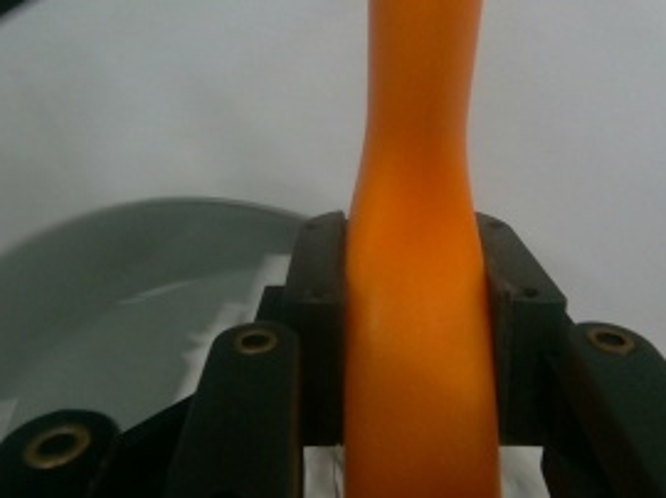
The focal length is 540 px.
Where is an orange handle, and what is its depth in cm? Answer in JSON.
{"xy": [420, 363], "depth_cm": 7.4}
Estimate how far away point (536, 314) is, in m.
0.074
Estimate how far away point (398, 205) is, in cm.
9.3
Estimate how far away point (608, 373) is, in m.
0.064
